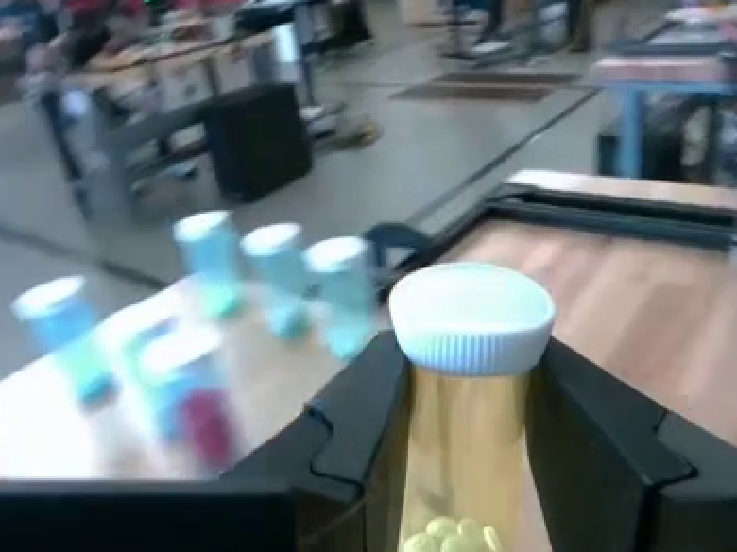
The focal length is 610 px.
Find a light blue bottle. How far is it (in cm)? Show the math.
Position in the image: (271, 244)
Edge pixels: (269, 225), (289, 337)
Apparent size = sqrt((289 - 269)**2 + (337 - 225)**2) = 114 px
Physical size ~ 6.6 cm
Distance = focal length * physical size / apparent size = 610 * 6.6 / 114 = 35.3 cm
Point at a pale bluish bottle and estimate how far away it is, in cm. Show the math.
Position in the image: (337, 258)
Edge pixels: (322, 302), (375, 294)
Apparent size = sqrt((375 - 322)**2 + (302 - 294)**2) = 54 px
Physical size ~ 2.7 cm
Distance = focal length * physical size / apparent size = 610 * 2.7 / 54 = 30.5 cm
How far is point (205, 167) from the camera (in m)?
4.08
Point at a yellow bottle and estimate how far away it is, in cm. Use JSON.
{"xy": [473, 310], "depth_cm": 9.3}
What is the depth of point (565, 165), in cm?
337.7
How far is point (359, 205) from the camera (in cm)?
332.2
